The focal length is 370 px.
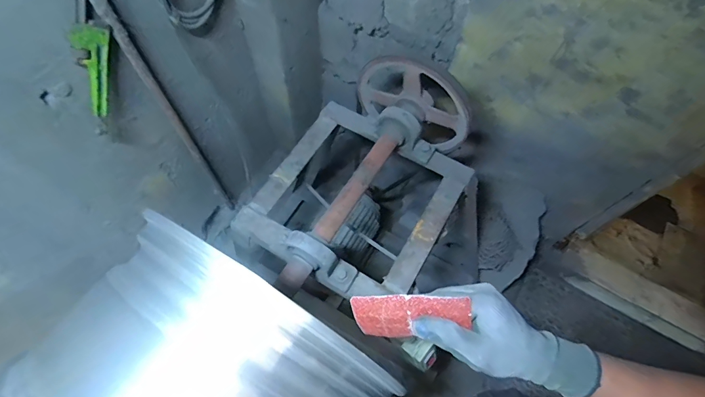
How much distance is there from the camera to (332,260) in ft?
2.079

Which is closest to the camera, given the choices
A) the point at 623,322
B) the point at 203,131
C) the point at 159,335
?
the point at 159,335

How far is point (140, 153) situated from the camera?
2.833 ft

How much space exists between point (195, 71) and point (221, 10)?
148 mm

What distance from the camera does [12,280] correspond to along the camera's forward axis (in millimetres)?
724

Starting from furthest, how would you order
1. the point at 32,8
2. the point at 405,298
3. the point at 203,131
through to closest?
the point at 203,131
the point at 32,8
the point at 405,298

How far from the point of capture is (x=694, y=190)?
119.6 centimetres

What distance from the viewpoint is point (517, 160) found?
1014 millimetres

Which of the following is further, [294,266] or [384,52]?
[384,52]

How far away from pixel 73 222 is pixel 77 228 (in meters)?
0.018

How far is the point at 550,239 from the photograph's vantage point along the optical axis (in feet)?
3.883

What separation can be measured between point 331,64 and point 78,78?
2.093 feet

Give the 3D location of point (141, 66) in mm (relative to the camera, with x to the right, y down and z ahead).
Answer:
(-402, -252, 707)

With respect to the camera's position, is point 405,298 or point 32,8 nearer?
point 405,298

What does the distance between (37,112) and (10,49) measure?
4.37 inches

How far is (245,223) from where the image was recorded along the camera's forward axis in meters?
0.730

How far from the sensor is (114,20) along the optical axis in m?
0.628

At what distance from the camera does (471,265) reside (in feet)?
3.764

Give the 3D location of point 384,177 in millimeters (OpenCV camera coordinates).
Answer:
(118, -77, 1347)

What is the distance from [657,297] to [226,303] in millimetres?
1284

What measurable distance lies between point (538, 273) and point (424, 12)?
888 mm

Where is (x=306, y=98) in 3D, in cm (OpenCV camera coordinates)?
(-14.4, -31.4, 117.0)

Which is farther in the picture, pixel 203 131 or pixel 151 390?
pixel 203 131
